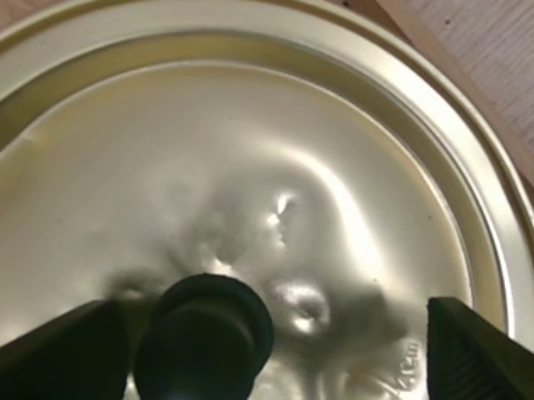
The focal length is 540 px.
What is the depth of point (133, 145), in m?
0.130
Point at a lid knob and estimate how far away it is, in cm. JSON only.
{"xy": [204, 350], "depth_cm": 10.0}
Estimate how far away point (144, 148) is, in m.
0.130
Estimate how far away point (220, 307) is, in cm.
10.8
